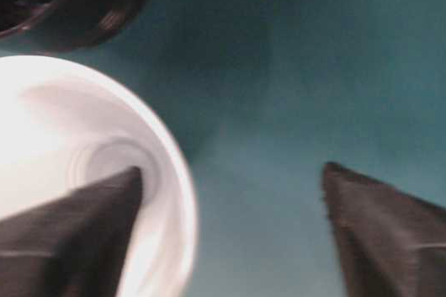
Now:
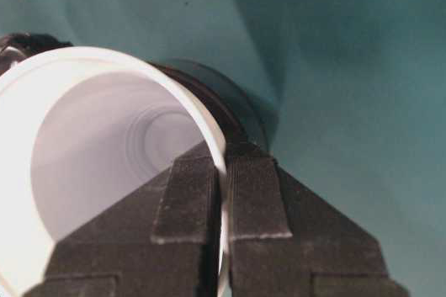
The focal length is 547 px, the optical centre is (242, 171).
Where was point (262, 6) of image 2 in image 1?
out of view
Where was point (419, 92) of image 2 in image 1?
out of view
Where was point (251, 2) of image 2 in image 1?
out of view
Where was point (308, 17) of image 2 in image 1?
out of view
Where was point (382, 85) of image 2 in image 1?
out of view
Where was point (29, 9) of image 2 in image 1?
out of view
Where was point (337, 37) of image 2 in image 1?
out of view
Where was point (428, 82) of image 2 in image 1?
out of view
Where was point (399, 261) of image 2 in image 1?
[345, 129]
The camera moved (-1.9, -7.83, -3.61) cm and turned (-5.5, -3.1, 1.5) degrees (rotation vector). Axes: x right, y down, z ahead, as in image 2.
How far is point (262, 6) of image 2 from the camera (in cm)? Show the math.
In image 1: out of view, so can't triangulate
Estimated depth: about 22.1 cm
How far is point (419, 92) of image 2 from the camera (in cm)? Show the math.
In image 1: out of view, so can't triangulate
Estimated depth: about 22.5 cm
